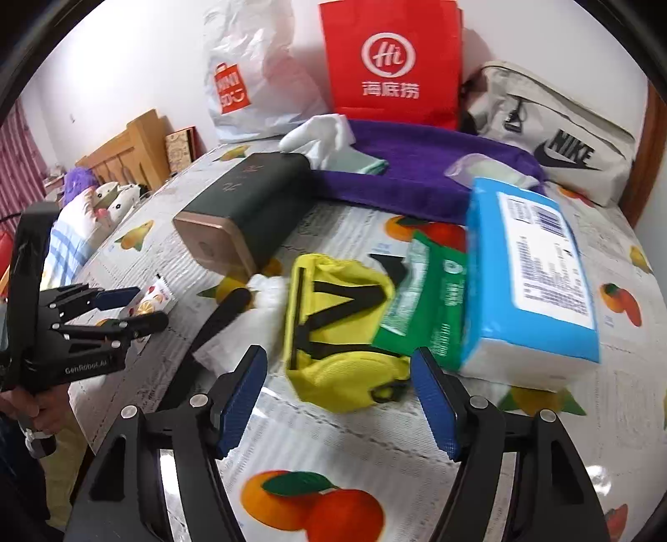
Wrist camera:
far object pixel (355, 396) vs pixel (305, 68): Pixel (305, 68)
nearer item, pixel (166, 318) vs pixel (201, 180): Pixel (166, 318)
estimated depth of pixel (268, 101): 36 centimetres
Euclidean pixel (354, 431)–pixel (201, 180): 42 centimetres
